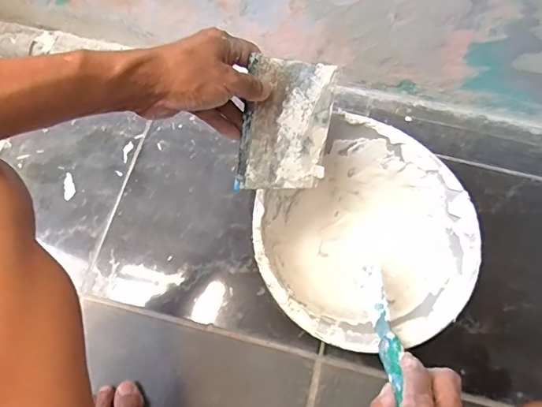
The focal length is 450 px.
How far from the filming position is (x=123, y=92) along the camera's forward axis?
291mm

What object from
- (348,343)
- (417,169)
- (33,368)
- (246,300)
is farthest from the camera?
(246,300)

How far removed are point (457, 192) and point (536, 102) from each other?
253 mm

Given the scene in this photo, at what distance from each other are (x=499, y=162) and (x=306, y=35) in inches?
12.65

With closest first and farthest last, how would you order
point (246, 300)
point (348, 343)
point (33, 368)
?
point (33, 368), point (348, 343), point (246, 300)

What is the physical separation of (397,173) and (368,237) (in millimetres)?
96

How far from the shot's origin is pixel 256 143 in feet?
1.334

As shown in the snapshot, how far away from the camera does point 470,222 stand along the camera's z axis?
1.522 feet

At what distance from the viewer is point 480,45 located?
21.35 inches

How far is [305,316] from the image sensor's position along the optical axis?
42.7 cm

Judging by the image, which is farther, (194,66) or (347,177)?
(347,177)

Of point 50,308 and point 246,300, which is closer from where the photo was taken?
point 50,308

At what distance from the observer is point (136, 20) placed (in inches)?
24.70

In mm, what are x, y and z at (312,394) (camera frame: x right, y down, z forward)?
(47, 219, 515)

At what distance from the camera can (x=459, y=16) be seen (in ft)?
1.666

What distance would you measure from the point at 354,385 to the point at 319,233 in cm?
18.3

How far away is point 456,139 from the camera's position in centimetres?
63.8

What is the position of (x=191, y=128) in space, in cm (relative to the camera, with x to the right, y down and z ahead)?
(-11.3, -10.6, 64.0)

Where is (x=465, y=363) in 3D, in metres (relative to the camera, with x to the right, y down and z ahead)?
(0.231, 0.190, 0.535)

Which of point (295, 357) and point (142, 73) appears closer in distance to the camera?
point (142, 73)

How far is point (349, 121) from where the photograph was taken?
0.490m

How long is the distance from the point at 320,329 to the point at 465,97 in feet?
1.332

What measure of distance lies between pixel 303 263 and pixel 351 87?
28.0 centimetres
